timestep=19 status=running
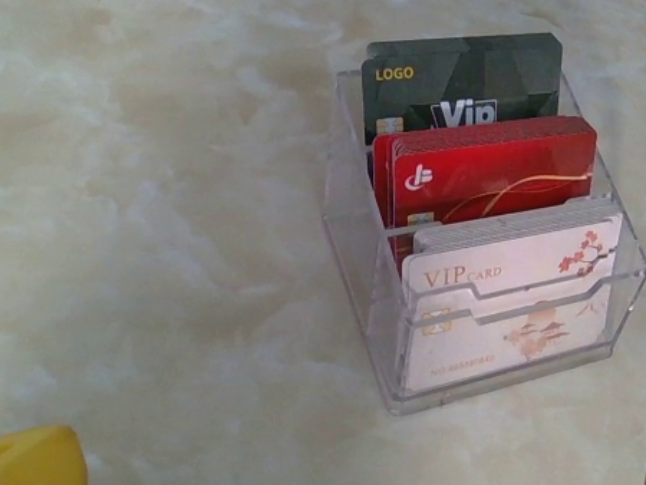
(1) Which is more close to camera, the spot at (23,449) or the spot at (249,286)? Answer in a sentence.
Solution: The spot at (23,449) is the nearer one.
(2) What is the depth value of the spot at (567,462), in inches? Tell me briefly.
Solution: 8.2 in from the camera.
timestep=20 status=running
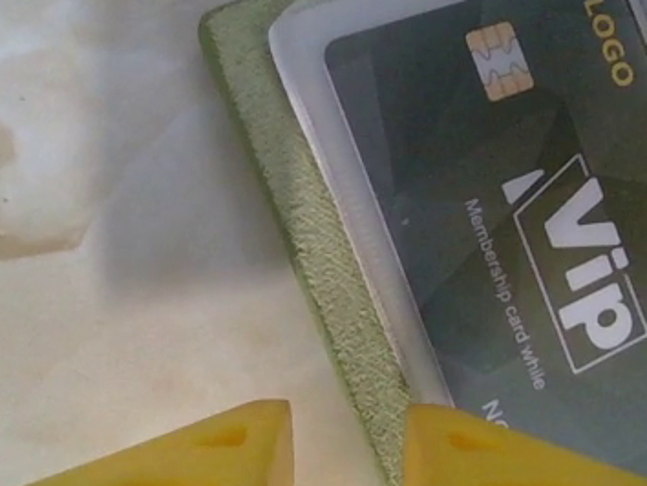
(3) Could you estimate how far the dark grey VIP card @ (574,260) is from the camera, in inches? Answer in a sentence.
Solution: The depth is 4.3 in.
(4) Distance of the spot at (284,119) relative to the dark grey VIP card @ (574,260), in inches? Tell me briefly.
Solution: Best guess: 1.9 in.
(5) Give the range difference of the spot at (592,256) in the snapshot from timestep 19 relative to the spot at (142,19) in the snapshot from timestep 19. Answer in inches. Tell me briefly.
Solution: -4.1 in.
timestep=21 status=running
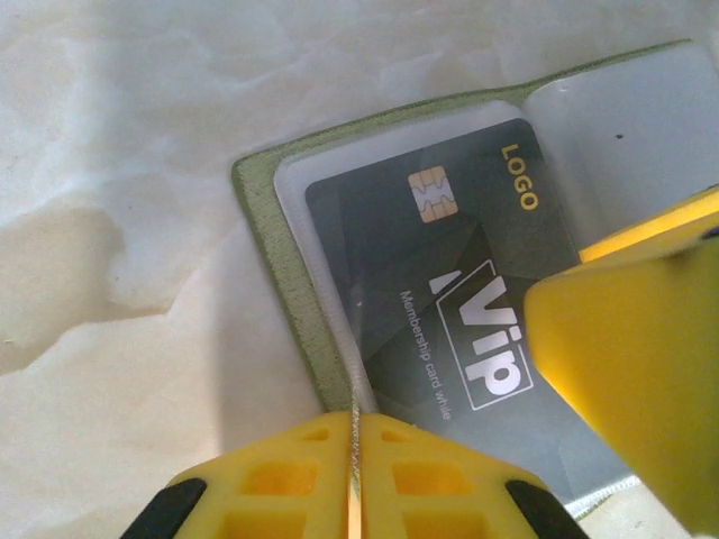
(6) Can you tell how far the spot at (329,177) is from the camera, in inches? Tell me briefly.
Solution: 3.8 in from the camera.
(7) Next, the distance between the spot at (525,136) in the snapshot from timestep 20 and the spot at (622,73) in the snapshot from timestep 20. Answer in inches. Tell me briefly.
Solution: Approximately 0.8 in.
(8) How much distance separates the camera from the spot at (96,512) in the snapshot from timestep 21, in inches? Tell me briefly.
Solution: About 3.2 in from the camera.
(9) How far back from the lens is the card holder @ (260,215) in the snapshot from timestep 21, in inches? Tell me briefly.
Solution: Roughly 3.8 in from the viewpoint.
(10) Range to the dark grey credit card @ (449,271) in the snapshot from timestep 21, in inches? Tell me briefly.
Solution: Looks like 3.9 in.
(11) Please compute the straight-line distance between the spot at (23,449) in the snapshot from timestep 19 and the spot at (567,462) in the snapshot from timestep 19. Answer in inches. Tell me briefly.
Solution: About 7.6 in apart.
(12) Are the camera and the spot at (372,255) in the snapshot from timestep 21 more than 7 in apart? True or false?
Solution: False
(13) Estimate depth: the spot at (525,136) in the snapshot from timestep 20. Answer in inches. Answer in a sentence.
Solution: It's roughly 4.2 in from the lens.
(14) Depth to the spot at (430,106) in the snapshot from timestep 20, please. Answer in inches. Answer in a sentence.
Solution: I'd say 4.1 in.
